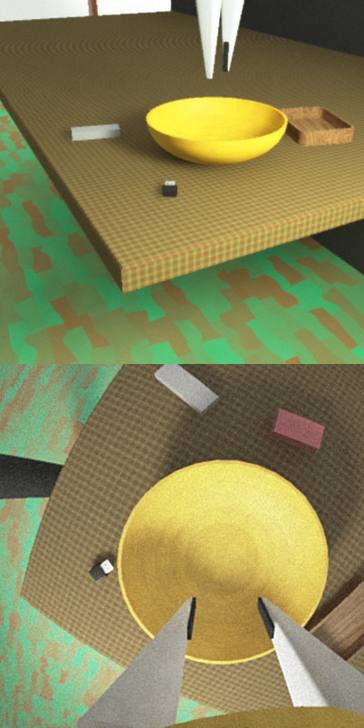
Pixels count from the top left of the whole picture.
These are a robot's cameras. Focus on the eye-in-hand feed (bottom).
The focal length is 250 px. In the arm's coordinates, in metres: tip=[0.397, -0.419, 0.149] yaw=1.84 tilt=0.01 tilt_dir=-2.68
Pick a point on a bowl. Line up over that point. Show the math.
Bowl: at (222, 556)
Where the gripper would land: (221, 561)
Offset right in the picture: about 0.001 m
Offset up in the picture: about 0.005 m
Picture right, in the arm's axes = (cos(yaw), sin(yaw)) = (cos(1.84), sin(1.84)) = (-0.266, 0.964)
Picture up, in the arm's axes = (-sin(yaw), cos(yaw)) = (-0.964, -0.266)
Move = offset right * picture right + offset up * picture up = 0.001 * (-0.266, 0.964) + 0.005 * (-0.964, -0.266) = (-0.005, 0.000) m
Goal = tip + move = (0.397, -0.419) + (-0.005, 0.000) = (0.392, -0.419) m
Length of the move = sqrt((-0.005)^2 + 0.000^2) = 0.005 m
Lined up before moving (within 0.02 m)? 0.005 < 0.02, so yes
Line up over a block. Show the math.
Block: at (296, 431)
Where the gripper would land: (221, 561)
Offset right in the picture: about 0.074 m
Offset up in the picture: about 0.136 m
Picture right, in the arm's axes = (cos(yaw), sin(yaw)) = (cos(1.84), sin(1.84)) = (-0.266, 0.964)
Picture up, in the arm's axes = (-sin(yaw), cos(yaw)) = (-0.964, -0.266)
Move = offset right * picture right + offset up * picture up = 0.074 * (-0.266, 0.964) + 0.136 * (-0.964, -0.266) = (-0.151, 0.035) m
Goal = tip + move = (0.397, -0.419) + (-0.151, 0.035) = (0.246, -0.384) m
Length of the move = sqrt((-0.151)^2 + 0.035^2) = 0.155 m
Lined up before moving (within 0.02 m)? 0.155 >= 0.02, so no
